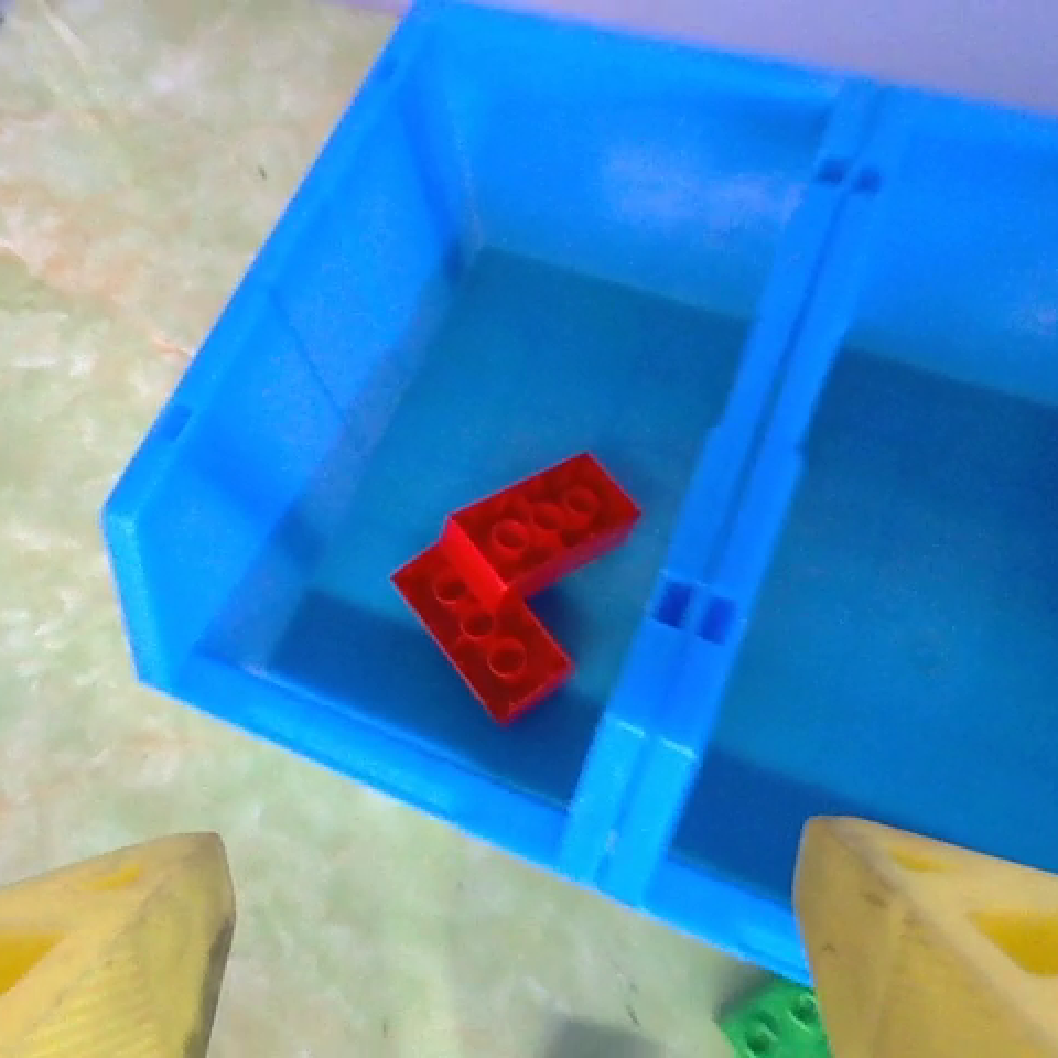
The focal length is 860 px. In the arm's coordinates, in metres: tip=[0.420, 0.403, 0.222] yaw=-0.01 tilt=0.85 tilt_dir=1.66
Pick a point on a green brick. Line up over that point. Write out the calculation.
Green brick: at (779, 1026)
Going straight down, the gripper lands at: (581, 886)
Error right in the image: about 0.053 m
Error up in the image: about -0.038 m
Image right, in the arm's axes = (cos(yaw), sin(yaw)) = (cos(-0.01), sin(-0.01)) = (1.000, -0.010)
Image up, in the arm's axes = (-sin(yaw), cos(yaw)) = (0.010, 1.000)
Move = error right * image right + error up * image up = 0.053 * (1.000, -0.010) + (-0.038) * (0.010, 1.000) = (0.053, -0.039) m
Goal = tip + move = (0.420, 0.403) + (0.053, -0.039) = (0.473, 0.364) m
Length of the move = sqrt(0.053^2 + (-0.039)^2) = 0.066 m
Lined up before moving (within 0.02 m)? 0.066 >= 0.02, so no
